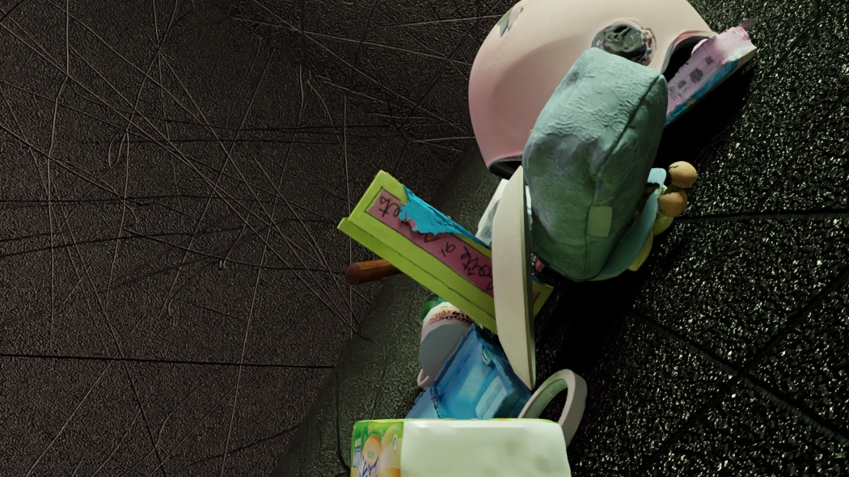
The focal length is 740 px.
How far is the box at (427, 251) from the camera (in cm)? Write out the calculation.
Edge pixels: (342, 219), (496, 331)
Physical size ≈ 20.4 cm
Apparent size = √((496 − 342)² + (331 − 219)²) = 190 px
Depth = focal length × physical size ÷ apparent size = 740 × 20.4 ÷ 190 = 79.5 cm
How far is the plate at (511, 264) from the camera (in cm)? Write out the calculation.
Edge pixels: (515, 171), (531, 388)
Physical size ≈ 18.5 cm
Apparent size = √((531 − 515)² + (388 − 171)²) = 218 px
Depth = focal length × physical size ÷ apparent size = 740 × 18.5 ÷ 218 = 62.8 cm
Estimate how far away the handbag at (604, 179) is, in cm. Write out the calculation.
Edge pixels: (619, 55), (568, 278)
Physical size ≈ 17.3 cm
Apparent size = √((619 − 568)² + (278 − 55)²) = 229 px
Depth = focal length × physical size ÷ apparent size = 740 × 17.3 ÷ 229 = 55.9 cm
